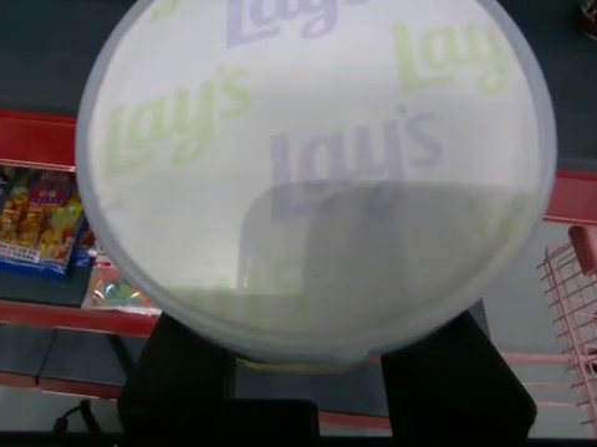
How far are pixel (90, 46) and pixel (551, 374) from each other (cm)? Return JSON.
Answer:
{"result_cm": 135.4}
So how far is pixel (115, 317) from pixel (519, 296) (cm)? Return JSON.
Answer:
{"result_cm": 119.1}
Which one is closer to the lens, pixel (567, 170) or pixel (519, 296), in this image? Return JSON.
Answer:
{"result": "pixel (567, 170)"}
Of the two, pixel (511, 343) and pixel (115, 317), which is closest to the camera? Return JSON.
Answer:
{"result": "pixel (115, 317)"}
